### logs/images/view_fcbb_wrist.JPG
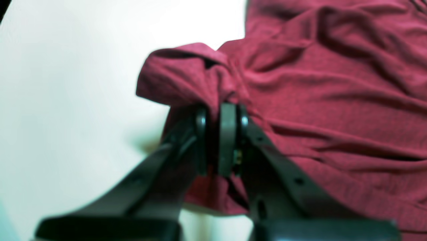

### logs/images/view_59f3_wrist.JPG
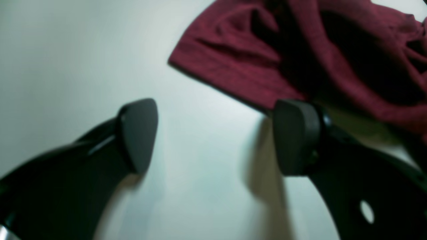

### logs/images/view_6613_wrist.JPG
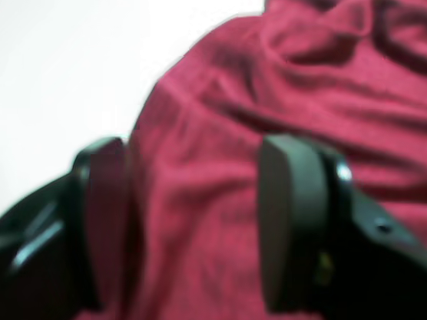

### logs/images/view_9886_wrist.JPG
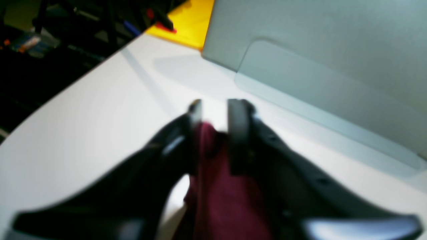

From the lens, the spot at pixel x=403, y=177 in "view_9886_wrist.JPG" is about 396 mm away.
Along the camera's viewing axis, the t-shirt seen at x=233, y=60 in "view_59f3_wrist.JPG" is 132 mm out.
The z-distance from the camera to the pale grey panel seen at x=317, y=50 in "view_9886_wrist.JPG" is 377 mm.
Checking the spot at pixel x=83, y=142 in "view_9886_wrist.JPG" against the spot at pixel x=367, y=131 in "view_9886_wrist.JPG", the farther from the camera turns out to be the spot at pixel x=367, y=131 in "view_9886_wrist.JPG".
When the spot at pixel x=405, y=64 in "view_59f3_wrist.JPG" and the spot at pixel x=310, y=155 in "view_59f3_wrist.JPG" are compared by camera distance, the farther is the spot at pixel x=405, y=64 in "view_59f3_wrist.JPG".
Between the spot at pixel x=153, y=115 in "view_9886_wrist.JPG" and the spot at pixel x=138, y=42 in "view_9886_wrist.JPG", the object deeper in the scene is the spot at pixel x=138, y=42 in "view_9886_wrist.JPG".
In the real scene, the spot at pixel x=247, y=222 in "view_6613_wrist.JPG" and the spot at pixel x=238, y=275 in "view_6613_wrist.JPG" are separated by 25 mm, point to point.
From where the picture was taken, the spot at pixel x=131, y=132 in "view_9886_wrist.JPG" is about 292 mm away.
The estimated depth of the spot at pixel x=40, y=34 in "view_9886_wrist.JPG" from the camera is 659 mm.
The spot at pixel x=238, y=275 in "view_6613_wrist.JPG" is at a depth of 166 mm.
